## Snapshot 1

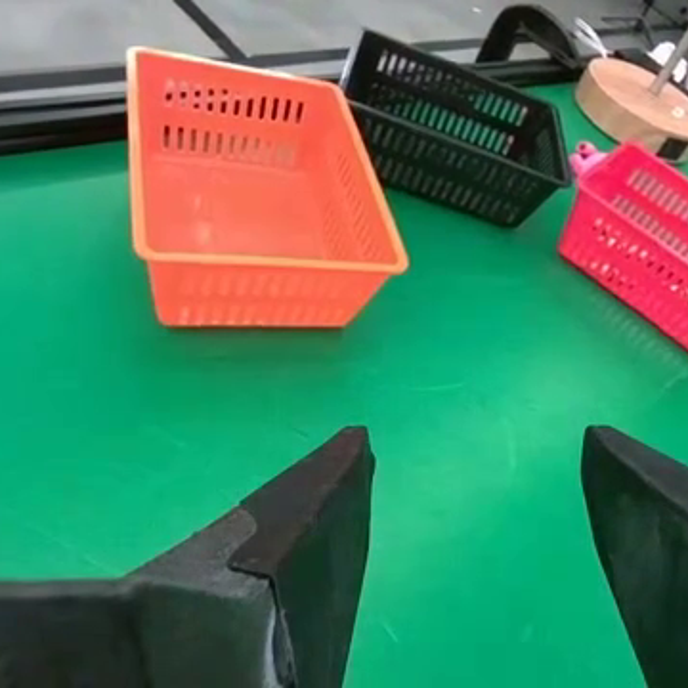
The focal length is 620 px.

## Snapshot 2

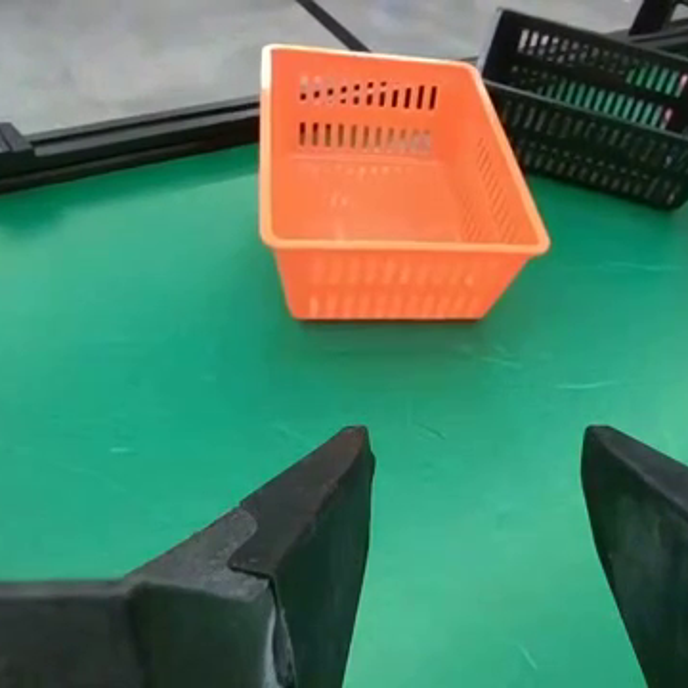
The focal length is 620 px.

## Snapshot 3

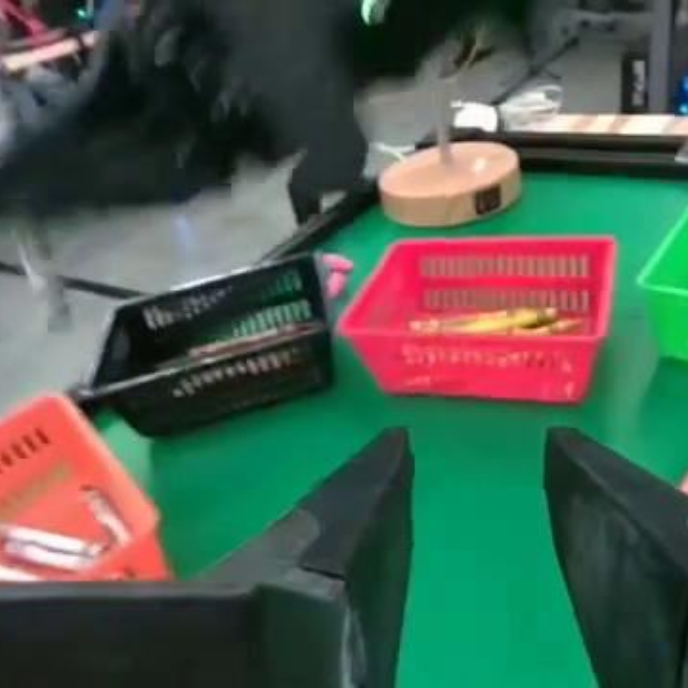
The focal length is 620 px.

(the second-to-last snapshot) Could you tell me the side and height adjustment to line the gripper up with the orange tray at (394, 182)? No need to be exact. 25 millimetres to the left, 24 millimetres up
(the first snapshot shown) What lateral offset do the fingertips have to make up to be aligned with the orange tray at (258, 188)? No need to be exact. 106 millimetres to the left
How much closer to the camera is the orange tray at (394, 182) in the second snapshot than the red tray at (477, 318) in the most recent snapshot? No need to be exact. 69 millimetres
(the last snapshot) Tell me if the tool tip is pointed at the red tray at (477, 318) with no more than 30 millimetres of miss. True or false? false
